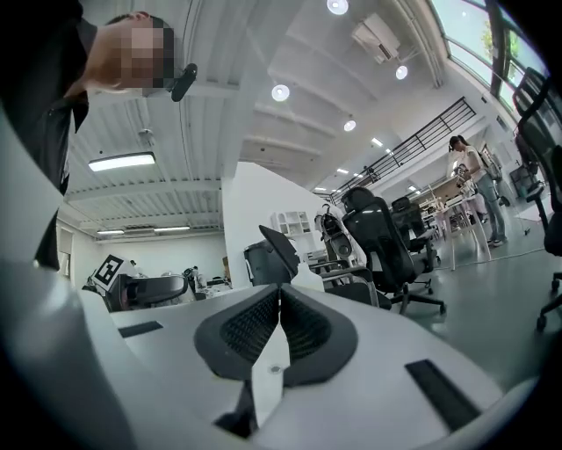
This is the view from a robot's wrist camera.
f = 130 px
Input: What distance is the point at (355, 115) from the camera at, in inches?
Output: Roughly 185.2 in.
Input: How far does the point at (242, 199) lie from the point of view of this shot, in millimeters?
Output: Roughly 2797 mm.
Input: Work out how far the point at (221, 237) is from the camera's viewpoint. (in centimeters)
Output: Roughly 501.2 cm.
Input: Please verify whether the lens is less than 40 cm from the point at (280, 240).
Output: No.
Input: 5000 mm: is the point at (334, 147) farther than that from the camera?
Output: Yes.
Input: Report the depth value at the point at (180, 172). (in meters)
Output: Roughly 2.089 m.
